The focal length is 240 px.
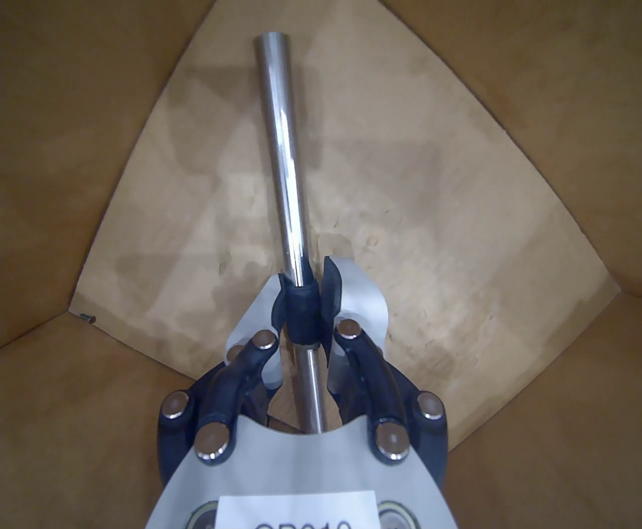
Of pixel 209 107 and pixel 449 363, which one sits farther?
pixel 449 363

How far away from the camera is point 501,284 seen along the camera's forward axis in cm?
14.9

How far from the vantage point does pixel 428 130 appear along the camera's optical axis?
0.404 ft

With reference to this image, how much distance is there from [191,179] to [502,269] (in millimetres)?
193

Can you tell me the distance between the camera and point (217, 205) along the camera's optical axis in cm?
13.6

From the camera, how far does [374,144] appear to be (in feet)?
0.41

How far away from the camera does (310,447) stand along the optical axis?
6.0 centimetres

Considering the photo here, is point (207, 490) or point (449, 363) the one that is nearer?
point (207, 490)

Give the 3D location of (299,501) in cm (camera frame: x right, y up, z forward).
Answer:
(-0.2, -5.1, 5.3)

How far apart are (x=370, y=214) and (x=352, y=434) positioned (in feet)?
0.35

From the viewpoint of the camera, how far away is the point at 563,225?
13.7 centimetres

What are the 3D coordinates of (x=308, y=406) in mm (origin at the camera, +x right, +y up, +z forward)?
(-1, -88, 159)

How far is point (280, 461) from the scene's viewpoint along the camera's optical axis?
0.191 ft

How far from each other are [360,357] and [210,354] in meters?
0.12

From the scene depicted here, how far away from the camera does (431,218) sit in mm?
137

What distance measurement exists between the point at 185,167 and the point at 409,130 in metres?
0.12

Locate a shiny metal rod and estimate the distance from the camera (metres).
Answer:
(283, 150), 0.117 metres

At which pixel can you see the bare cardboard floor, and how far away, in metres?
(426, 211), 0.136 metres
